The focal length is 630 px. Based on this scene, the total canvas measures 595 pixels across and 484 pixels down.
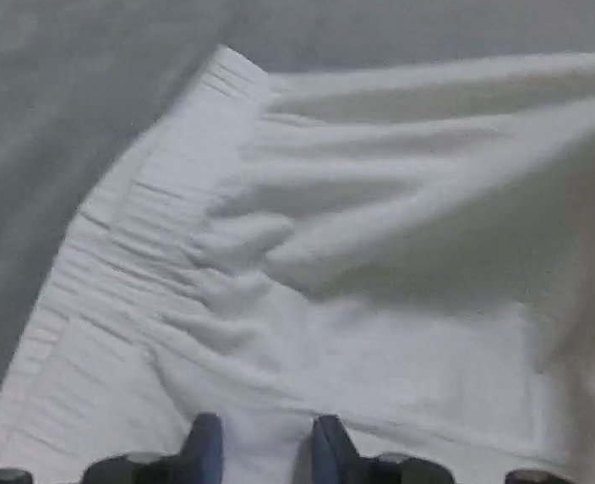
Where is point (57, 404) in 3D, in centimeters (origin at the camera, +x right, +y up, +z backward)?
(-5.9, -4.0, -14.6)

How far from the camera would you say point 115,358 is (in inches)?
6.21

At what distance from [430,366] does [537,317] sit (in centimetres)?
4.5

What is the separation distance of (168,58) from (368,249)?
0.129 m

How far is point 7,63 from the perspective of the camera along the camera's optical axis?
21.7cm

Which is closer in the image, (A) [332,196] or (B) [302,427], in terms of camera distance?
(B) [302,427]

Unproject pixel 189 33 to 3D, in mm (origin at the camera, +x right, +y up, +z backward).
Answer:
(-48, 95, -274)

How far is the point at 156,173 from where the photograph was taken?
19.2 centimetres

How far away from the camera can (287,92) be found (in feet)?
0.739

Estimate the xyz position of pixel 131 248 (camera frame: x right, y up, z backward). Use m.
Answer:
(-0.047, -0.002, -0.176)

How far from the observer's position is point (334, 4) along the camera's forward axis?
0.353 meters

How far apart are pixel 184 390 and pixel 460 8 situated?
382 mm

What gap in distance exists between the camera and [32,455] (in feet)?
0.444

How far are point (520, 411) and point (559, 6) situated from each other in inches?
20.22

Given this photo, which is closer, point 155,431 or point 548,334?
point 155,431

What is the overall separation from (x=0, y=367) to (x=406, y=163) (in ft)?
0.429

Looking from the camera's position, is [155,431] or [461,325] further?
[461,325]

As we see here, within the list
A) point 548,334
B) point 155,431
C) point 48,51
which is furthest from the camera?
point 48,51

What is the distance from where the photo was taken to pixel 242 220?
190 millimetres

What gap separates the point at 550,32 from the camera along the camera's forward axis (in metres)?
0.496

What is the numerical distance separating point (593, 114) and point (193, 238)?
126 millimetres

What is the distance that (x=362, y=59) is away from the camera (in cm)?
31.9

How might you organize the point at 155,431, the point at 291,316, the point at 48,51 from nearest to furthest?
1. the point at 155,431
2. the point at 291,316
3. the point at 48,51
